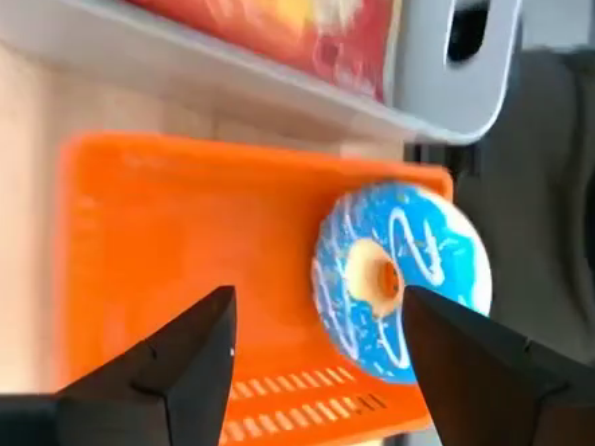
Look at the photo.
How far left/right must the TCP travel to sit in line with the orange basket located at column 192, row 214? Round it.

2 in left

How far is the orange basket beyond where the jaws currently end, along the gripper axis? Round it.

about 3 in

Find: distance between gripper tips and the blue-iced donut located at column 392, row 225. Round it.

about 3 in

